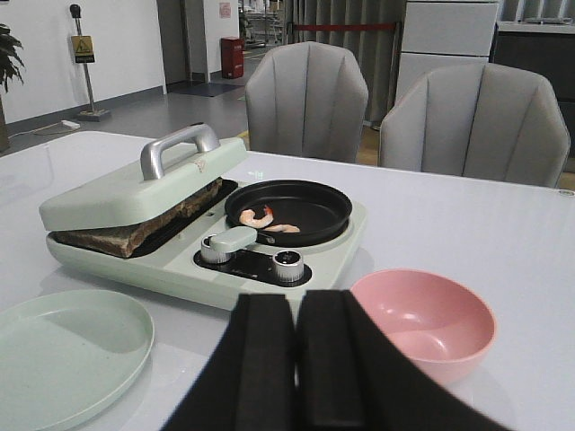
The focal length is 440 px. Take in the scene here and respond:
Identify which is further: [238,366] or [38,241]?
[38,241]

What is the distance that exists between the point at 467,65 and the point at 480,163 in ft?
0.937

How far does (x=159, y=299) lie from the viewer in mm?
508

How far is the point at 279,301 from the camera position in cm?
10.5

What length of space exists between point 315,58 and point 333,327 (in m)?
1.796

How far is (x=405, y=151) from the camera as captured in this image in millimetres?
1277

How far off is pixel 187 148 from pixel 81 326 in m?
0.285

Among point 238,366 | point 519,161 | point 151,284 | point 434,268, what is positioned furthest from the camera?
point 519,161

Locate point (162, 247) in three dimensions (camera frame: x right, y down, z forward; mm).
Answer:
(-139, 48, 501)

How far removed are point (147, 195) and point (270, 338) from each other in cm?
39.1

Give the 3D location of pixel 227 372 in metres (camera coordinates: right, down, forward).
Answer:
(-0.010, 0.030, 0.080)

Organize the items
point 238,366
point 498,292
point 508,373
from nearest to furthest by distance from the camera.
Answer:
point 238,366, point 508,373, point 498,292

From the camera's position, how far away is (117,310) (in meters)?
0.477

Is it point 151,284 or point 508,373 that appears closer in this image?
point 508,373

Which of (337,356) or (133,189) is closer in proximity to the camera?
(337,356)

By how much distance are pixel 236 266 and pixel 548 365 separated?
0.318 metres

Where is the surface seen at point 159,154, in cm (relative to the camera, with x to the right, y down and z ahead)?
(-13.8, -5.5, 48.7)

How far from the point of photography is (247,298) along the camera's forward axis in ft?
0.348

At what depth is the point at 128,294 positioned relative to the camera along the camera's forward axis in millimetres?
518

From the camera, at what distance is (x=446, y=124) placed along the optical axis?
4.190ft

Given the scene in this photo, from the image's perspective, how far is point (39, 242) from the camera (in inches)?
24.89

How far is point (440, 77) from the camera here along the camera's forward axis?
1270 millimetres
